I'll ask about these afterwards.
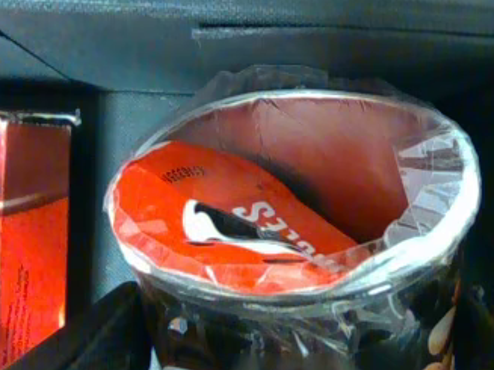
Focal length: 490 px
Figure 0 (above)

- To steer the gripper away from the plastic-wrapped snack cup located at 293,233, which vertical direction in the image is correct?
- Down
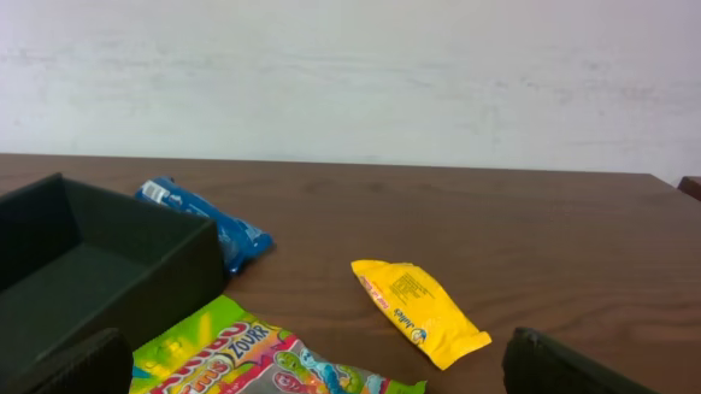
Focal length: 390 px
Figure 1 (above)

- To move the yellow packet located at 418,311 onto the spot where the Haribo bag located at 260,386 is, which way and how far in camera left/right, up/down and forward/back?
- Left by 11.7 cm, down by 3.1 cm and back by 6.5 cm
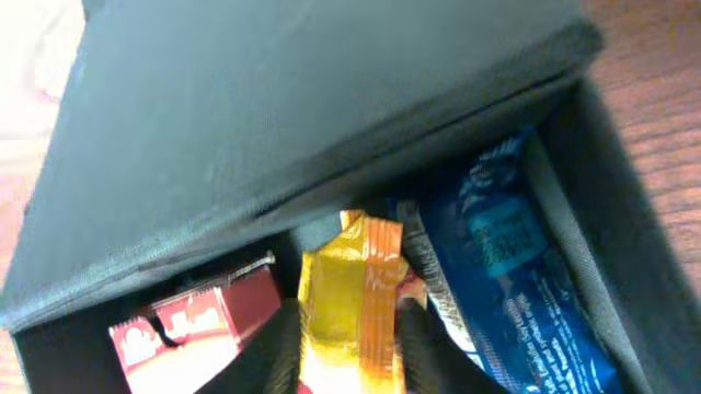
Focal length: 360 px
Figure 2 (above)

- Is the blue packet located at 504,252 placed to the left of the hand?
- No
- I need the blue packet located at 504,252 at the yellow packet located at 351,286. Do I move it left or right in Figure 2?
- Left
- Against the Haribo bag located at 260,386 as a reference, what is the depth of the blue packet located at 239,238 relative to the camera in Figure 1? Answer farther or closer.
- Farther
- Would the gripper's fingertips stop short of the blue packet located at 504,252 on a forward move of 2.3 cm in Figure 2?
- No
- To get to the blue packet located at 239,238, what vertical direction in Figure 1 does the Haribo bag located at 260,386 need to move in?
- Up
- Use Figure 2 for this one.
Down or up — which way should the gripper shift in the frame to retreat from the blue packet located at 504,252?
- Down
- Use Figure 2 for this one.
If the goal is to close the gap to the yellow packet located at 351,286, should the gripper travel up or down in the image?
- Up
